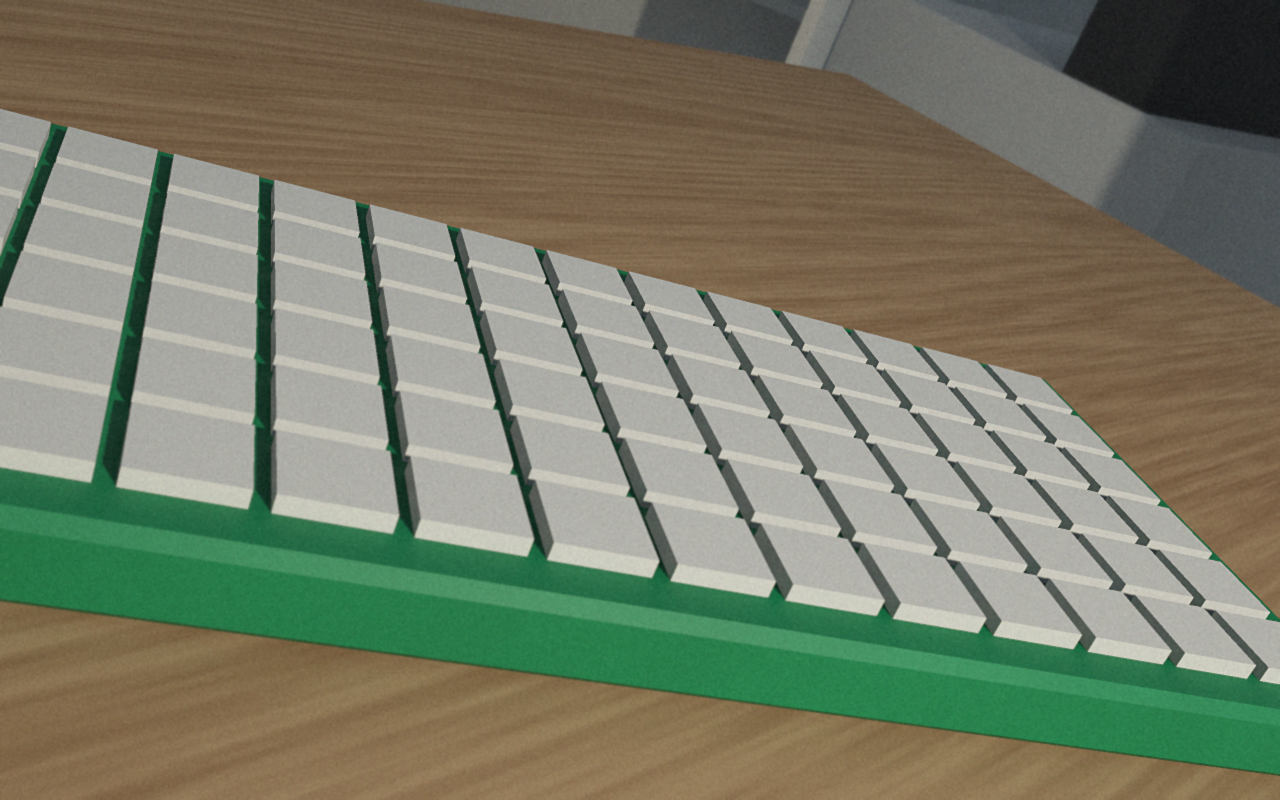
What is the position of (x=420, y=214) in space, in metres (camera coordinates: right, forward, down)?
(-0.053, 0.329, -0.045)

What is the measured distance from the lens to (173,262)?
221mm

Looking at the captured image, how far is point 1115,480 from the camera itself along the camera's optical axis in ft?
0.955

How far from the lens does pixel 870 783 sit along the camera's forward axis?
19.6 cm

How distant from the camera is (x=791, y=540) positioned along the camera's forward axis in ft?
0.702

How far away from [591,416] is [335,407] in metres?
0.046

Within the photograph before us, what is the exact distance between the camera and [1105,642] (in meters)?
0.224

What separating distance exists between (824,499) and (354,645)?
92 mm

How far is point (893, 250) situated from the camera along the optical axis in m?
0.460

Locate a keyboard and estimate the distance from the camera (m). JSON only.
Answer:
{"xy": [574, 473], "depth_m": 0.208}

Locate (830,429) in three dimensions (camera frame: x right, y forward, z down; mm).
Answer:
(36, 261, 6)

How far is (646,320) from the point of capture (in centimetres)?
27.9

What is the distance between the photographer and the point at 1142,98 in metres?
1.707

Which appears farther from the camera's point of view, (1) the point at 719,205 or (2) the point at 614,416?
(1) the point at 719,205

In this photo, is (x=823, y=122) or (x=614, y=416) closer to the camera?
(x=614, y=416)

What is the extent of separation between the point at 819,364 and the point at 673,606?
0.357 ft

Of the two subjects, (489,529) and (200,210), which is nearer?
(489,529)

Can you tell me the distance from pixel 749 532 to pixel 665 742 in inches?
1.51
